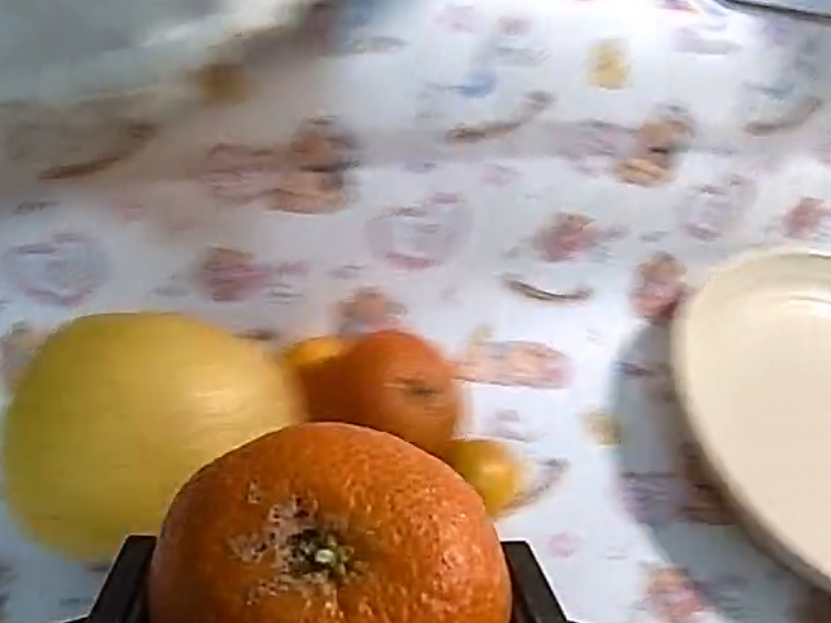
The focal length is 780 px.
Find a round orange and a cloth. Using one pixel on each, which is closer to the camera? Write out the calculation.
Round orange: at (331, 594), depth ≈ 8.6 cm
Cloth: at (575, 169), depth ≈ 27.2 cm
Comparison: 8.6 < 27.2
Closer: round orange
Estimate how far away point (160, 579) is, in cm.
9.5
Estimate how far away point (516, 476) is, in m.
0.246
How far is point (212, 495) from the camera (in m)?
0.097
